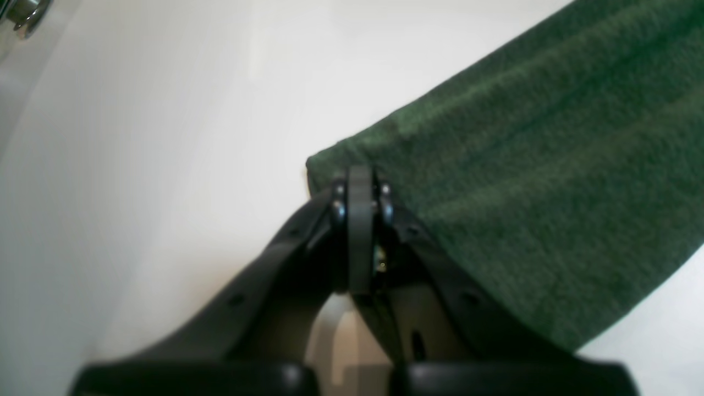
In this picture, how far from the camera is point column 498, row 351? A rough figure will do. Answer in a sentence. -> The camera is 5 centimetres from point column 498, row 351.
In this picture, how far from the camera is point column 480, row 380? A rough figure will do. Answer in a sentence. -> The camera is 4 centimetres from point column 480, row 380.
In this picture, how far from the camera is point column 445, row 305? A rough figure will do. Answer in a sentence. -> The camera is 6 centimetres from point column 445, row 305.
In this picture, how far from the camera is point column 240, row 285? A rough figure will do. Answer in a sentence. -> The camera is 7 centimetres from point column 240, row 285.
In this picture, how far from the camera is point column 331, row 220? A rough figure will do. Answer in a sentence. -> The camera is 10 centimetres from point column 331, row 220.
